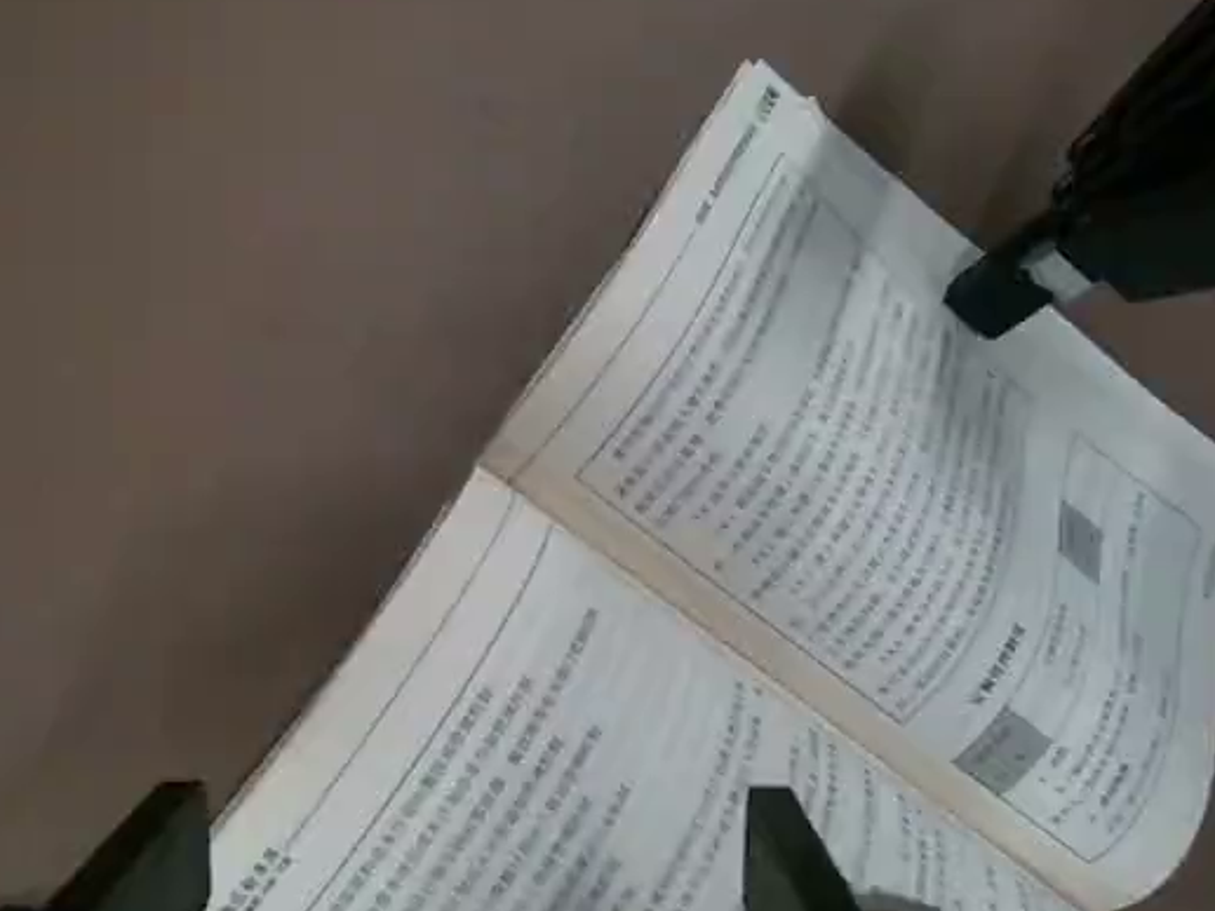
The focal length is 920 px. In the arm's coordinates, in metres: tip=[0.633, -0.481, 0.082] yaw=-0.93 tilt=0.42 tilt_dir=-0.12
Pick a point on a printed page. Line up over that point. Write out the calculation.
Printed page: pixel (957, 536)
Where the gripper would land: (438, 772)
Offset right in the picture ~ 0.149 m
Offset up in the picture ~ 0.059 m
Picture right, in the arm's axes = (cos(yaw), sin(yaw)) = (cos(-0.93), sin(-0.93)) = (0.598, -0.802)
Picture up, in the arm's axes = (-sin(yaw), cos(yaw)) = (0.802, 0.598)
Move = offset right * picture right + offset up * picture up = 0.149 * (0.598, -0.802) + 0.059 * (0.802, 0.598) = (0.136, -0.084) m
Goal = tip + move = (0.633, -0.481) + (0.136, -0.084) = (0.769, -0.565) m
Length of the move = sqrt(0.136**2 + (-0.084)**2) = 0.160 m
Lined up to begin with (within 0.02 m)? 0.160 >= 0.02, so no
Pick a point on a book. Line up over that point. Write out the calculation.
Book: pixel (826, 543)
Where the gripper would land: (438, 772)
Offset right in the picture ~ 0.106 m
Offset up in the picture ~ 0.055 m
Picture right, in the arm's axes = (cos(yaw), sin(yaw)) = (cos(-0.93), sin(-0.93)) = (0.598, -0.802)
Picture up, in the arm's axes = (-sin(yaw), cos(yaw)) = (0.802, 0.598)
Move = offset right * picture right + offset up * picture up = 0.106 * (0.598, -0.802) + 0.055 * (0.802, 0.598) = (0.107, -0.052) m
Goal = tip + move = (0.633, -0.481) + (0.107, -0.052) = (0.740, -0.533) m
Length of the move = sqrt(0.107**2 + (-0.052)**2) = 0.119 m
Lined up to begin with (within 0.02 m)? 0.119 >= 0.02, so no
